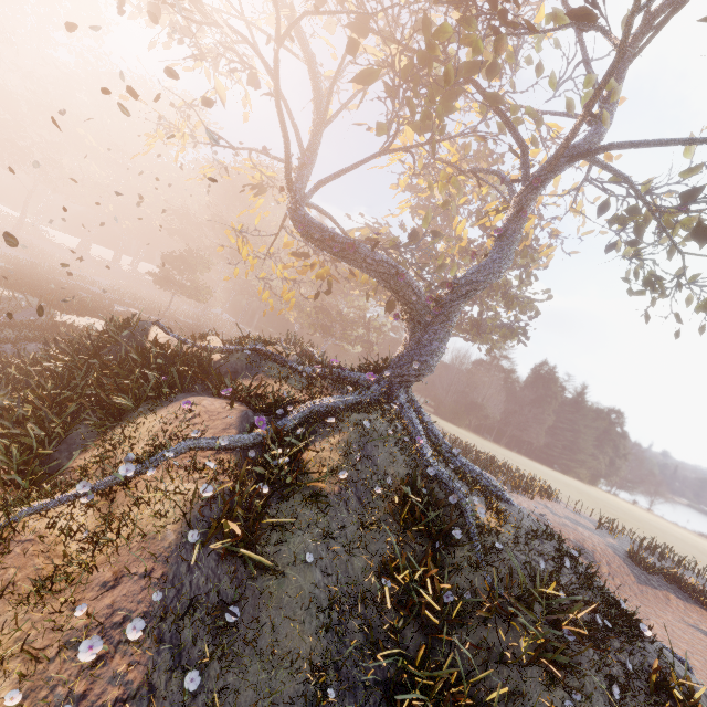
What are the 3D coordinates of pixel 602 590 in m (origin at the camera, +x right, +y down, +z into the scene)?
(6.55, 6.23, 9.29)

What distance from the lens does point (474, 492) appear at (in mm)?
10922

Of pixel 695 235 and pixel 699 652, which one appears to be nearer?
pixel 695 235

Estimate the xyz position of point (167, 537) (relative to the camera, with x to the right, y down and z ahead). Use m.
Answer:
(-3.36, 3.32, 6.38)

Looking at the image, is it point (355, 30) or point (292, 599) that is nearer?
point (292, 599)

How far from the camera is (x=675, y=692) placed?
23.3 ft

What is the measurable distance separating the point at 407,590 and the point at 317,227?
12.6 m

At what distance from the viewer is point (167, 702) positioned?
198 inches

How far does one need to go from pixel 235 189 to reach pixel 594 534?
59473mm

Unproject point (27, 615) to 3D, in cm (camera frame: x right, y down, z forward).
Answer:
(-474, 381, 513)

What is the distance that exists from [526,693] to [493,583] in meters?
1.65

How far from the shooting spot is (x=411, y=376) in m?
13.6

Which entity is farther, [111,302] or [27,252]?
[27,252]

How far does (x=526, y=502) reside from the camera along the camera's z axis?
82.4ft

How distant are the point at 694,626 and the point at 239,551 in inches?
965

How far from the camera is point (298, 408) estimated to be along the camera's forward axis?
35.6 feet

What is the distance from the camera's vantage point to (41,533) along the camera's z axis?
6.10m

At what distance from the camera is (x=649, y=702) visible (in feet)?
23.4

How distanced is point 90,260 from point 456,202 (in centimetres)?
7457

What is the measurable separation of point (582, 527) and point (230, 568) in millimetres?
26758

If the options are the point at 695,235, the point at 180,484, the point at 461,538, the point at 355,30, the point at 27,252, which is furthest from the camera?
the point at 27,252

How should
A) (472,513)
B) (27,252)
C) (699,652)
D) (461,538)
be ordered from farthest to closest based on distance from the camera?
(27,252) > (699,652) > (472,513) > (461,538)

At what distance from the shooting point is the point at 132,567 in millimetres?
5887
